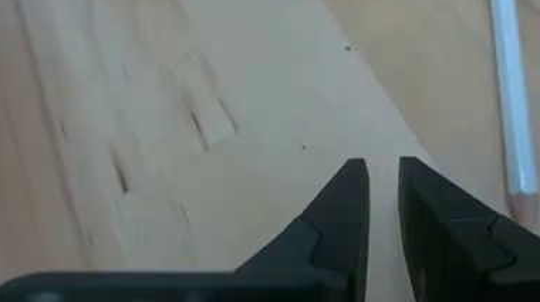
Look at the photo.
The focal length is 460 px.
- EE-frame delta to the white pencil at pixel x=503, y=21: 40 millimeters right, 27 millimeters up, 45 millimeters forward.
